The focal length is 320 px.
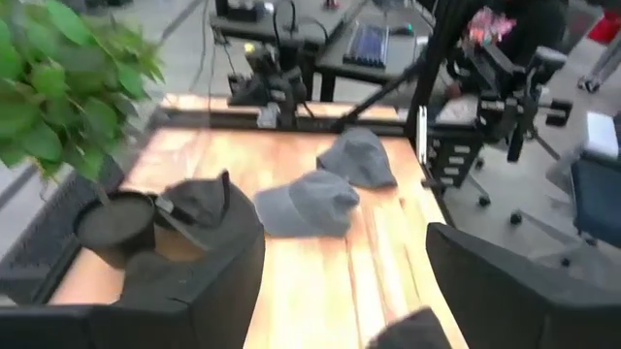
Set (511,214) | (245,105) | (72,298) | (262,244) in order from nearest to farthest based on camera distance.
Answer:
(262,244), (72,298), (245,105), (511,214)

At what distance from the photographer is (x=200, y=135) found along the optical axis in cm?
86.1

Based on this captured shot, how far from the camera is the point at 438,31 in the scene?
0.72m

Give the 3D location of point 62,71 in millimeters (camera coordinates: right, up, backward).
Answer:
(-230, 98, -286)

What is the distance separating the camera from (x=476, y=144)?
928 millimetres

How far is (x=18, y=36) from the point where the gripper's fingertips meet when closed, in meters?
0.34

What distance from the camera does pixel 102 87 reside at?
30.4 cm

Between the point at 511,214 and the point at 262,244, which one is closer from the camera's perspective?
the point at 262,244

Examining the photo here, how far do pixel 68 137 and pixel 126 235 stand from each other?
244 millimetres

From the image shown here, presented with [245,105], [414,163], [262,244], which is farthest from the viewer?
[414,163]

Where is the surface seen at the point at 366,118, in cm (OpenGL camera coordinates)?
(16.0, 17.7, -94.6)

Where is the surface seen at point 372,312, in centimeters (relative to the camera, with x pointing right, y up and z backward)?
(9.9, -22.7, -52.6)

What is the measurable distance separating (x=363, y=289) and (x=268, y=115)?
0.55m

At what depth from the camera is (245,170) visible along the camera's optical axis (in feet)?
2.53

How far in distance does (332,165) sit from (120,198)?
45.6cm

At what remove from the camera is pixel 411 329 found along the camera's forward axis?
0.48 m

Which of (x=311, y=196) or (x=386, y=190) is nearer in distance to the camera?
(x=311, y=196)

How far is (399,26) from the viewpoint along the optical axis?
1452 mm

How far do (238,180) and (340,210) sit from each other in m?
0.26

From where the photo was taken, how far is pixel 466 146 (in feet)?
3.06

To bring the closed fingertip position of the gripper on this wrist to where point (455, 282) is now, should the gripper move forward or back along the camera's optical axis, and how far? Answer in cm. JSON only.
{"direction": "back", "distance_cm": 2.2}

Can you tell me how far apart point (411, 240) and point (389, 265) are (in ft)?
0.27

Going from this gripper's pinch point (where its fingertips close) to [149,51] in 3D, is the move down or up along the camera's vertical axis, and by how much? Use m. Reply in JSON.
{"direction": "up", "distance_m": 0.172}

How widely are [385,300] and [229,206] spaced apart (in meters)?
0.35

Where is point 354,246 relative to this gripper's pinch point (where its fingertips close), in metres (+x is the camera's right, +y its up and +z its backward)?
(0.072, -0.118, -0.514)

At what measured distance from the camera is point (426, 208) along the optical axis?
2.349 feet
